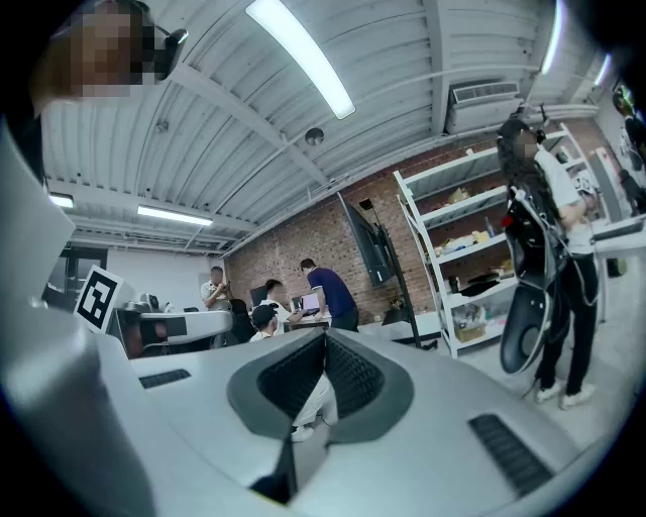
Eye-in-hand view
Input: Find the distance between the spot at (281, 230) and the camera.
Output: The spot at (281, 230) lies at roughly 299 centimeters from the camera.
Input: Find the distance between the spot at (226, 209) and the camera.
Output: The spot at (226, 209) lies at roughly 263 centimeters from the camera.
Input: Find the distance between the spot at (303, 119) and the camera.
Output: The spot at (303, 119) lies at roughly 141 centimeters from the camera.
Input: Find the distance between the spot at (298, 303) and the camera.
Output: The spot at (298, 303) lies at roughly 245 centimeters from the camera.
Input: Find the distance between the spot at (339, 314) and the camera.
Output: The spot at (339, 314) lies at roughly 147 centimeters from the camera.
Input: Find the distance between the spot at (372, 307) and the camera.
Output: The spot at (372, 307) lies at roughly 205 centimeters from the camera.
